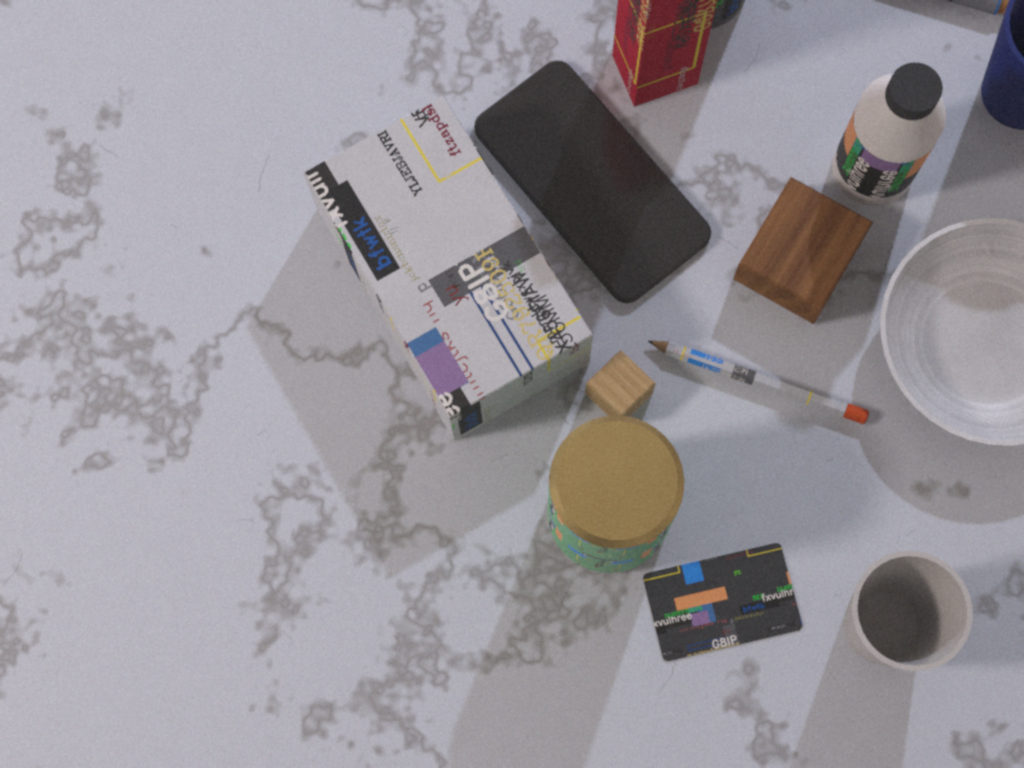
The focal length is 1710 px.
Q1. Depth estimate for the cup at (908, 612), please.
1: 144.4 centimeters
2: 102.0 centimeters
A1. 2

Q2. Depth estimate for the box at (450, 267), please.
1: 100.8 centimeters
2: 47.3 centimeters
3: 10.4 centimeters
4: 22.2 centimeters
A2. 1

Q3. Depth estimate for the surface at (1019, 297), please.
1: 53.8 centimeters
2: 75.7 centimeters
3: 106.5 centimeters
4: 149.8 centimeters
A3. 3

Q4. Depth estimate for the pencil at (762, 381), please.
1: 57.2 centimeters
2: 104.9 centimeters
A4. 2

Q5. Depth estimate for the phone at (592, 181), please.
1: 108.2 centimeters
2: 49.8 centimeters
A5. 1

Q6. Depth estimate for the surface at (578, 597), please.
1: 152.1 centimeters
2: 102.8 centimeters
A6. 2

